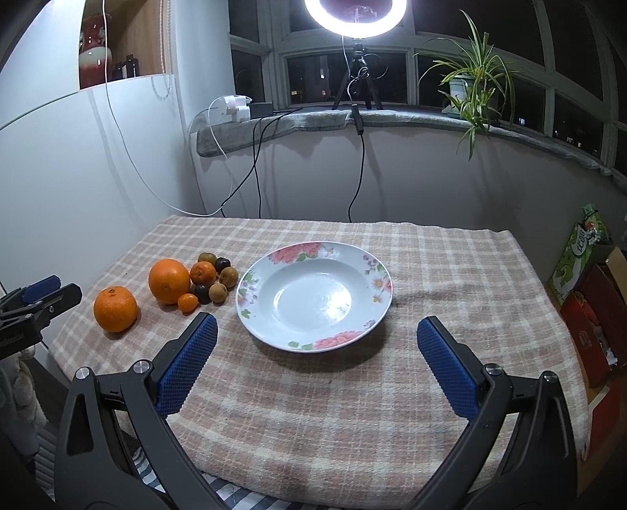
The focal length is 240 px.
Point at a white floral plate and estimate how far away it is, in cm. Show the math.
Location: (318, 296)
Edges: (236, 309), (391, 285)
Size in the image = √((391 − 236)² + (309 − 285)²) = 157 px
Real size ≈ 17.1 cm
Distance from the camera = focal length × real size ÷ size in the image = 240 × 17.1 ÷ 157 = 26.1 cm
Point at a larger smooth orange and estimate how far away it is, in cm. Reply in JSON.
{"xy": [168, 278], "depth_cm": 27.4}
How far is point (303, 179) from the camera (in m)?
0.584
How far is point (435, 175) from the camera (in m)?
0.492
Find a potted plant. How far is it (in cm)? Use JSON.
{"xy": [466, 77], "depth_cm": 36.4}
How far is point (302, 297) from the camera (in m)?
0.291
